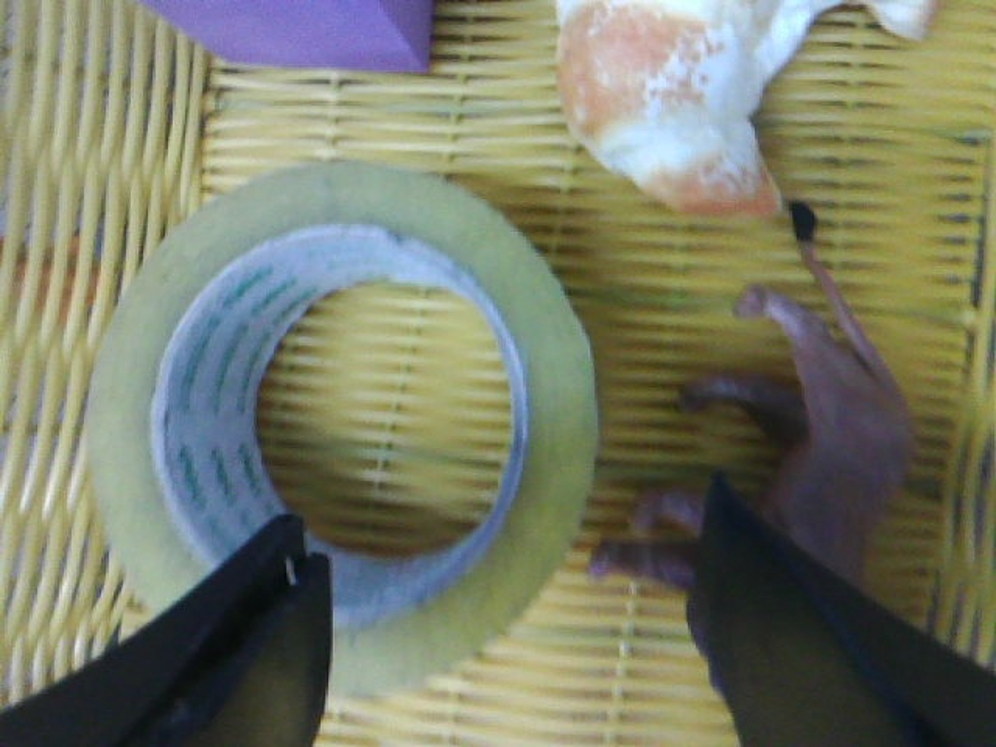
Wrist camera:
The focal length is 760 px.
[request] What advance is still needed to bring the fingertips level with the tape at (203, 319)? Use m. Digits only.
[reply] 0.065
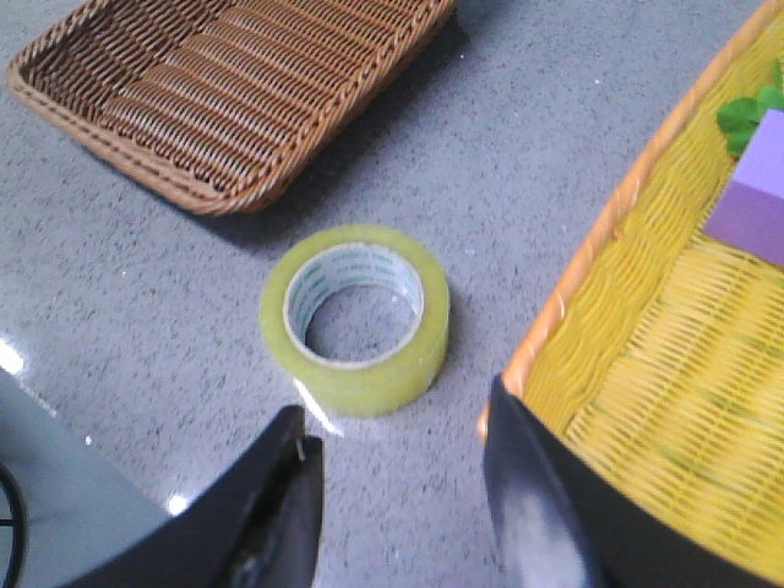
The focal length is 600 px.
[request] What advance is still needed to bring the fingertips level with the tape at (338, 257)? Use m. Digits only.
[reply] 0.257
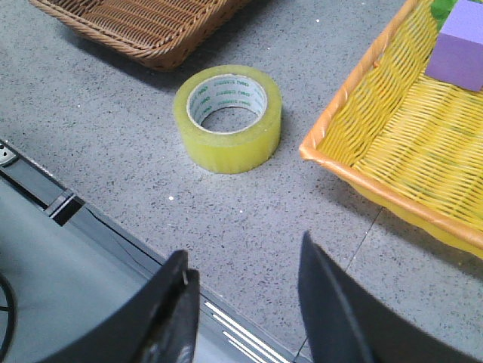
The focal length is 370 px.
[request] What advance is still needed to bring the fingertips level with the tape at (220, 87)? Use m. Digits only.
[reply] 0.318
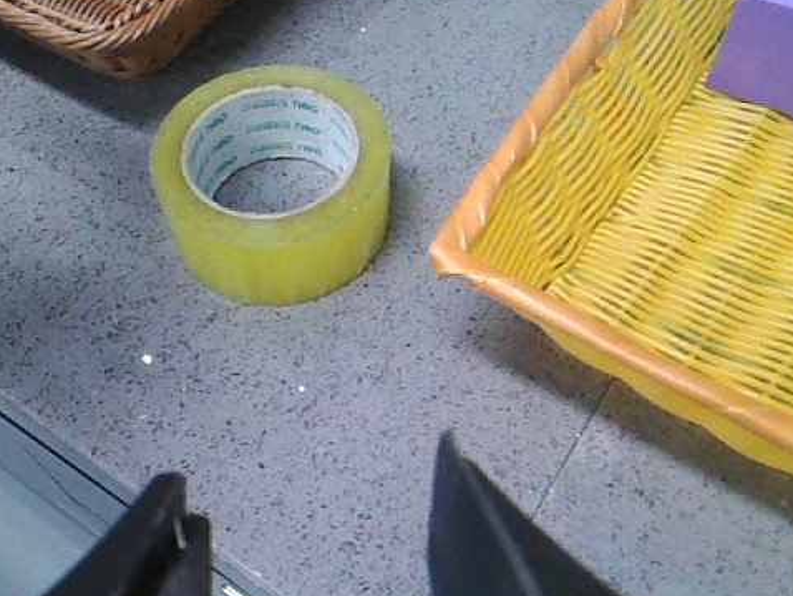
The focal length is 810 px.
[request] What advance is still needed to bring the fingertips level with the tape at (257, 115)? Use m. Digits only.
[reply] 0.317
